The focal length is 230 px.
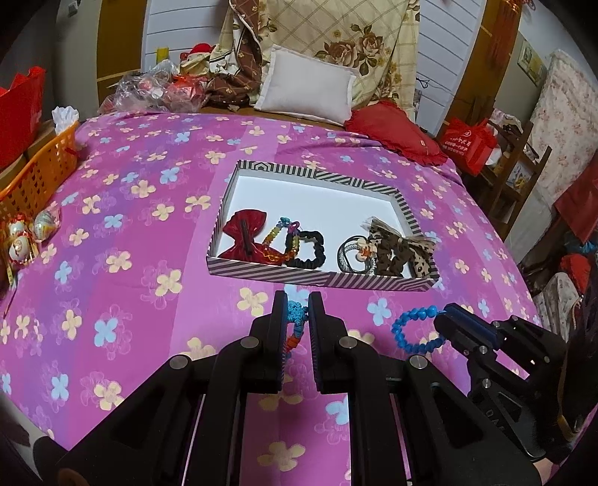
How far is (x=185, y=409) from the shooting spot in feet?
0.164

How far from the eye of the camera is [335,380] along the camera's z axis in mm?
65

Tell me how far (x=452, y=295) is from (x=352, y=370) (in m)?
0.373

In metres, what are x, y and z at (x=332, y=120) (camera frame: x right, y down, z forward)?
(0.153, -0.516, 0.850)

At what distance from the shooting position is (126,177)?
0.360 meters

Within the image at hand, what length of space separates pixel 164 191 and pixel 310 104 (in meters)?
0.725

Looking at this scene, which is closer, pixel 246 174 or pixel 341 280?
pixel 341 280

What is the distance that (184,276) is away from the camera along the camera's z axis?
26.3 cm

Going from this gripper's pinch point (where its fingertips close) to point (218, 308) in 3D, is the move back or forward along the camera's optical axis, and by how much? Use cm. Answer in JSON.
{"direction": "forward", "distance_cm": 11.7}

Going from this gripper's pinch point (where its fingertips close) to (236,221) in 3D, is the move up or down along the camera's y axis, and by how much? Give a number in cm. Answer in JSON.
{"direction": "up", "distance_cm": 6.7}

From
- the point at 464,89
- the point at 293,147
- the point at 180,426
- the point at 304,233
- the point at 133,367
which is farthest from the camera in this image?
the point at 464,89

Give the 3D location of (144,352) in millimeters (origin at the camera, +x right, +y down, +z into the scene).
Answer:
(-164, 116, 189)

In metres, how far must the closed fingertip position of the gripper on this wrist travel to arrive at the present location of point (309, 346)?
0.136

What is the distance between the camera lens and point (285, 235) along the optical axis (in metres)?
0.342

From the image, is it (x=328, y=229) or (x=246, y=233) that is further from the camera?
(x=328, y=229)

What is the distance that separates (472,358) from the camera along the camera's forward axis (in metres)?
0.106

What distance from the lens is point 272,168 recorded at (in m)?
0.409

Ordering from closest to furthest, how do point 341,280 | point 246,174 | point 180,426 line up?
point 180,426 < point 341,280 < point 246,174

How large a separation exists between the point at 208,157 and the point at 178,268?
290mm

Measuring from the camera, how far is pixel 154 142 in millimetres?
463

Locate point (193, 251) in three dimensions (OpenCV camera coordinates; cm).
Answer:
(-13.9, 0.9, 29.0)

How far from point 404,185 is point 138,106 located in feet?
3.049

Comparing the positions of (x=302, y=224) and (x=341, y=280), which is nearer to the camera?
(x=341, y=280)

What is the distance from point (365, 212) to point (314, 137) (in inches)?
12.50

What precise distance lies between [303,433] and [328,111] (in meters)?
0.999

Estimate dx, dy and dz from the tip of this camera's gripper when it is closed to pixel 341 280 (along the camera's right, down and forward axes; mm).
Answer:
(57, 10, 152)

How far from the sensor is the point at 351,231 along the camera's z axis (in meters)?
0.378
